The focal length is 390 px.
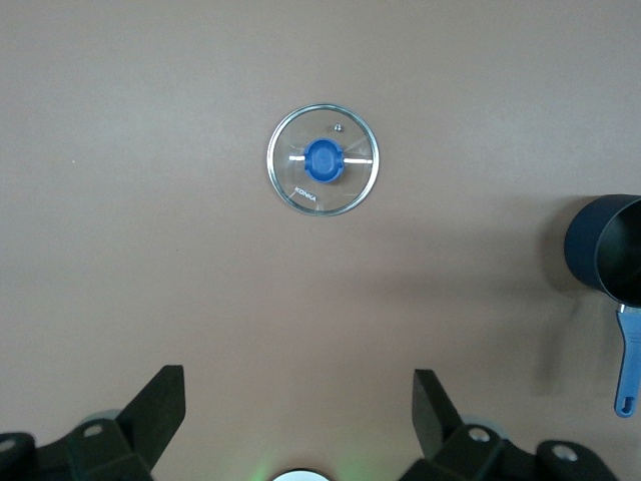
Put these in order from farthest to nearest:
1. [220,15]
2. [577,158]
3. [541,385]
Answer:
1. [541,385]
2. [577,158]
3. [220,15]

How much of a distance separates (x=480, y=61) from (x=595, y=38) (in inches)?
6.95

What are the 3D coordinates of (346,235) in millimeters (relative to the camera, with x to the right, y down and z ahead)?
(36, -14, 634)

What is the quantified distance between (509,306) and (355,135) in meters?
0.388

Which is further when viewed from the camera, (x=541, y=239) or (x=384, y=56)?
(x=541, y=239)

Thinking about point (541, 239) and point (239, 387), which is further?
point (239, 387)

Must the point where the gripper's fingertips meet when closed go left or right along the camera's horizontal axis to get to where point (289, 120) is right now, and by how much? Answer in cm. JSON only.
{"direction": "left", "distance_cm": 4.2}

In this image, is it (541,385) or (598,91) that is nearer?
(598,91)

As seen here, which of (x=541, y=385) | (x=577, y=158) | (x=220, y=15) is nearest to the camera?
(x=220, y=15)

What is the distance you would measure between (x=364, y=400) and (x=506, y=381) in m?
0.255

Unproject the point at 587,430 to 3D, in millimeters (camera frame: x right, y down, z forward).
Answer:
(484, 341, 706)

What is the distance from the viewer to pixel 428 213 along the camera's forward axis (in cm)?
62.9

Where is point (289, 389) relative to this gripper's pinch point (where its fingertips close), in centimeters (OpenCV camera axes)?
(-4.9, 19.2, 51.8)

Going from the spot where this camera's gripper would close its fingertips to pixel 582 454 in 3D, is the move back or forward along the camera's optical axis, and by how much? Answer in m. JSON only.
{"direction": "back", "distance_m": 0.070}

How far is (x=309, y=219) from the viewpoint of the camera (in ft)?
2.062

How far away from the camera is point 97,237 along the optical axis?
24.75 inches

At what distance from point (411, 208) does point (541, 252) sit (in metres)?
0.233

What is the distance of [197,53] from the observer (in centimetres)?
58.0

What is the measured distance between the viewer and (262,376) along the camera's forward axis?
67.7cm

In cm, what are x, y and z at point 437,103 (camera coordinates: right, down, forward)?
(17.6, -21.8, 59.8)

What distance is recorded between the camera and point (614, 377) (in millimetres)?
688

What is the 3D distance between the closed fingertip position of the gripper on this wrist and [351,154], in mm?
492

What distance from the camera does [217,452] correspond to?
27.73 inches

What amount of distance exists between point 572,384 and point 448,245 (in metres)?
0.350

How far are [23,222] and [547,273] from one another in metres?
0.867

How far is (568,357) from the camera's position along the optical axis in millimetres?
679

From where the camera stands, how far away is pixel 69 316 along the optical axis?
2.138ft
